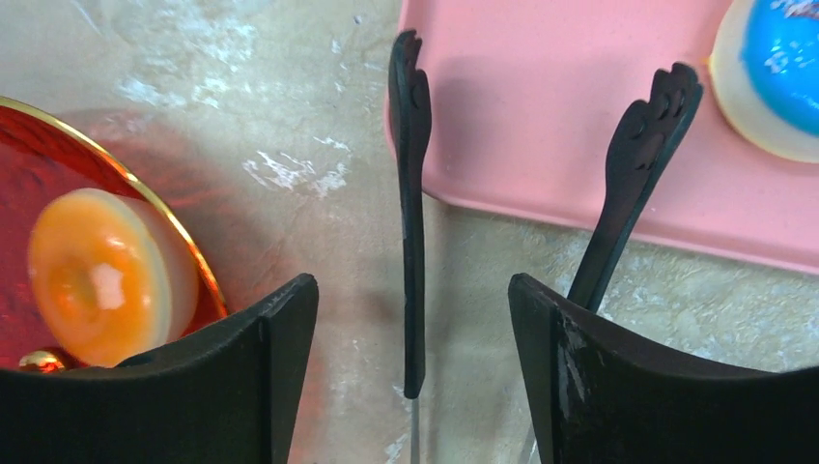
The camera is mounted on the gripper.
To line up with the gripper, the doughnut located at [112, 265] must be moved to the right in this image.
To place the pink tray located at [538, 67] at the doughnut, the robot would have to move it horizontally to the left in the image.
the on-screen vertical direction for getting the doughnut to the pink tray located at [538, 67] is up
